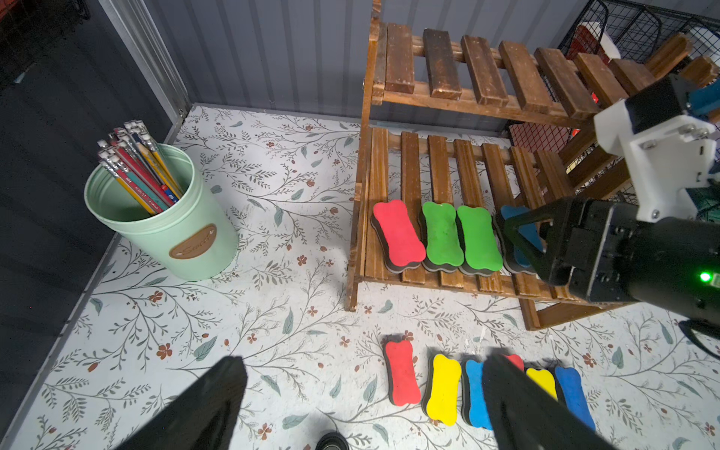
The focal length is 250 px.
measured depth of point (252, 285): 15.1 inches
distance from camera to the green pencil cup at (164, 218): 10.3 inches
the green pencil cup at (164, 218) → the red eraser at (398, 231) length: 9.5 inches
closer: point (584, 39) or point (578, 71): point (578, 71)
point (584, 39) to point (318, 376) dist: 26.5 inches
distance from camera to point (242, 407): 12.2 inches
